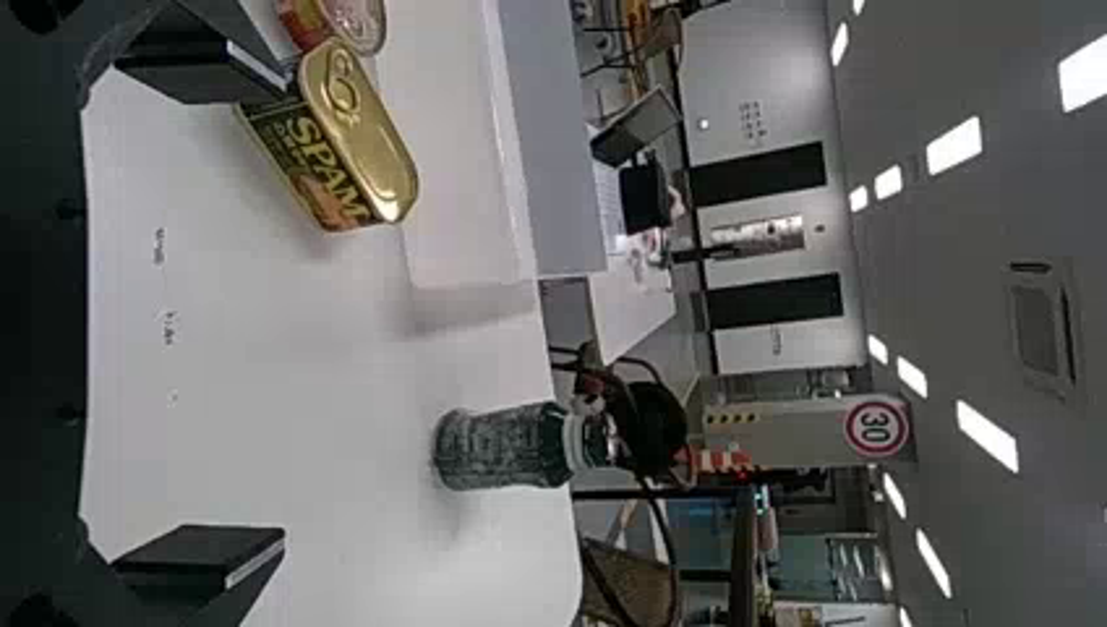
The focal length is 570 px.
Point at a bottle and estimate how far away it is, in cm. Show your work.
Pixel: (528, 445)
Edges: (434, 449), (611, 443)
Span in pixels = √((611 − 434)² + (449 − 443)²) = 177 px
Actual span ≈ 13.5 cm
Distance from the camera = focal length × actual span / span in pixels = 570 × 13.5 / 177 = 43.5 cm
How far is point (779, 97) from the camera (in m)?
6.82
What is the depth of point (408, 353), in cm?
41.5
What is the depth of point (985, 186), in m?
3.98
